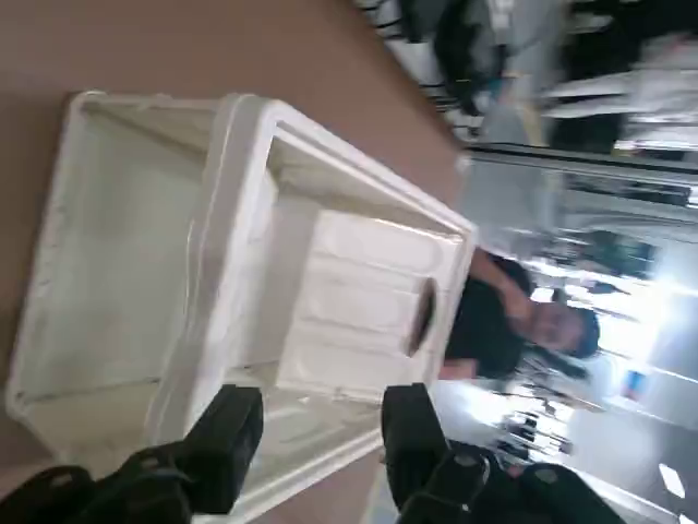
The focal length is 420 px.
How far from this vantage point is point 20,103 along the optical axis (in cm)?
32.1

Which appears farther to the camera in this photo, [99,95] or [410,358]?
[410,358]

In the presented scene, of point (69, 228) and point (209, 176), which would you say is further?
point (69, 228)

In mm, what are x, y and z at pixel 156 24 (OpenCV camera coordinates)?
(-182, -225, 389)

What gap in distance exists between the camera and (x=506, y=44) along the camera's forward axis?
3.225 ft

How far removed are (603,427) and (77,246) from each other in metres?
7.22

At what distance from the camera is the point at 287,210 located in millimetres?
540

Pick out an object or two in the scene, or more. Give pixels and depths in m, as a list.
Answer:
- box [228,284]: 0.236 m

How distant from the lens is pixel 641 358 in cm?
575.1

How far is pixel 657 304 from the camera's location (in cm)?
566.9

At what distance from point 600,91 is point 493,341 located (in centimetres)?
371.0

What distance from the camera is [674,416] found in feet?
18.06

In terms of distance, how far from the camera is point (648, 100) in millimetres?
3873

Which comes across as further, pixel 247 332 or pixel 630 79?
pixel 630 79

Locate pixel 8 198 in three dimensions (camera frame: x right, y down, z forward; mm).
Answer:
(-270, -54, 329)

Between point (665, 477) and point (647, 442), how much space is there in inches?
17.54

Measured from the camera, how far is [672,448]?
216.32 inches

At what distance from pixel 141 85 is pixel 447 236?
0.39 m
